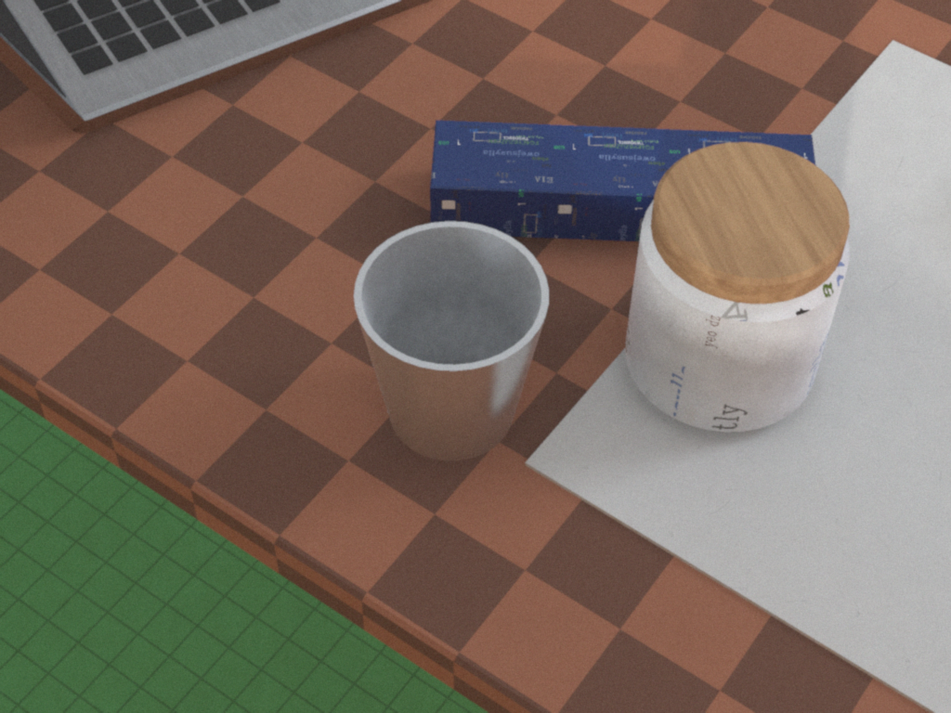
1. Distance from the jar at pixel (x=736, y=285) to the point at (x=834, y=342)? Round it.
Estimated: 13 centimetres.
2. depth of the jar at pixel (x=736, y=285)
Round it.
Around 62 centimetres.
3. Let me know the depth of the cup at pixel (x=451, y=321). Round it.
Roughly 70 centimetres from the viewpoint.
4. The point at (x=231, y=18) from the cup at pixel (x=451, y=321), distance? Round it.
Best guess: 24 centimetres.
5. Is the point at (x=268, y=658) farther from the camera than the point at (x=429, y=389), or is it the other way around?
It would be the point at (x=268, y=658).
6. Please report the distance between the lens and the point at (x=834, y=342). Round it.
Estimated at 73 centimetres.
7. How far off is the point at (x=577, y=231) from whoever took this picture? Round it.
It's roughly 76 centimetres from the lens.
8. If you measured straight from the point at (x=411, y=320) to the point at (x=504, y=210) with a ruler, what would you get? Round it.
It's about 9 centimetres.
